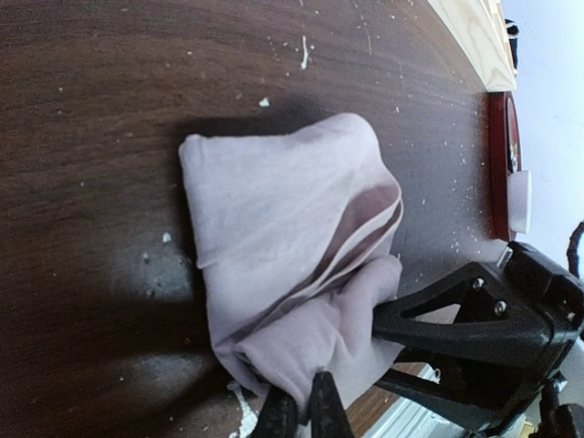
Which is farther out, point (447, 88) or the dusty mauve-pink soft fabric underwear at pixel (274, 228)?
point (447, 88)
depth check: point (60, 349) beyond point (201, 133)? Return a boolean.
False
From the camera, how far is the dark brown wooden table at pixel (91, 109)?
It's about 2.5 inches away.
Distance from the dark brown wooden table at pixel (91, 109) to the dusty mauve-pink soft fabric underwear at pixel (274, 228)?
It's about 2.5 inches.
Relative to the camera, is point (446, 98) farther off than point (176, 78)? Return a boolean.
True
